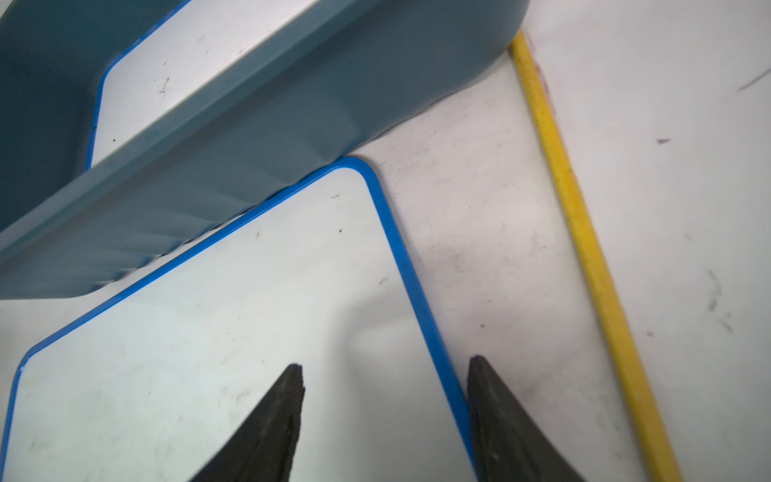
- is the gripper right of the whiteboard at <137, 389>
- yes
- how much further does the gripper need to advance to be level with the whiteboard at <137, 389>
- 3.6 centimetres
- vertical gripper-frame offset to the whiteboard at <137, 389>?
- down by 5.4 centimetres
